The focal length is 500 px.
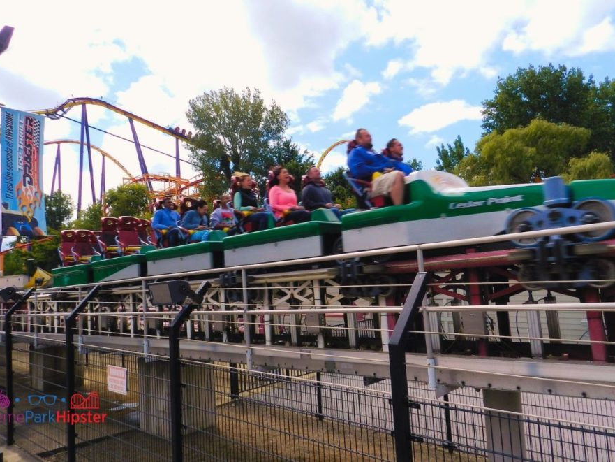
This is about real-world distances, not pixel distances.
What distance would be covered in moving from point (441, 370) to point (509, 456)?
134 cm

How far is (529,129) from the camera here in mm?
22767

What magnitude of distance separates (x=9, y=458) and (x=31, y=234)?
113 inches

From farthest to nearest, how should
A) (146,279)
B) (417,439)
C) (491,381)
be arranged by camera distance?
(146,279) → (491,381) → (417,439)

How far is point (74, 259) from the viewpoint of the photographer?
32.7ft

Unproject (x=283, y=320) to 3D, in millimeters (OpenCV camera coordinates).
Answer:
(-291, 1058, 5892)

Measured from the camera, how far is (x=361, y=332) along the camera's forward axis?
7.18m

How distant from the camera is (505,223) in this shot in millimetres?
3916

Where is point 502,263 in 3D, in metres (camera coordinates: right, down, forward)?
(1.35, 0.23, 3.50)

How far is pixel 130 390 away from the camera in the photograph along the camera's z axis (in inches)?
177

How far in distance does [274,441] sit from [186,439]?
93 cm

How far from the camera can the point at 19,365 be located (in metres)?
7.49

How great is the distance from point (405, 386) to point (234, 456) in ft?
12.3

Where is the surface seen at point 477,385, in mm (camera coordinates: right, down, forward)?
(1092, 995, 3249)

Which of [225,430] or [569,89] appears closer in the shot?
[225,430]

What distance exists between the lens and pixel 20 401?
689cm

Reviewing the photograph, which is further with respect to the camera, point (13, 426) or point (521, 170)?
point (521, 170)

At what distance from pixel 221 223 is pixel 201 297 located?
378cm

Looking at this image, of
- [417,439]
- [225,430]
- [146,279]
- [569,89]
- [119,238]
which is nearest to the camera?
[417,439]

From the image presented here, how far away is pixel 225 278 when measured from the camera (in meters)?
5.36

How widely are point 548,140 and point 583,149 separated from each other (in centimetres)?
277

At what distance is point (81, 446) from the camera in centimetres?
565

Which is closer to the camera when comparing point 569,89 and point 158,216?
point 158,216
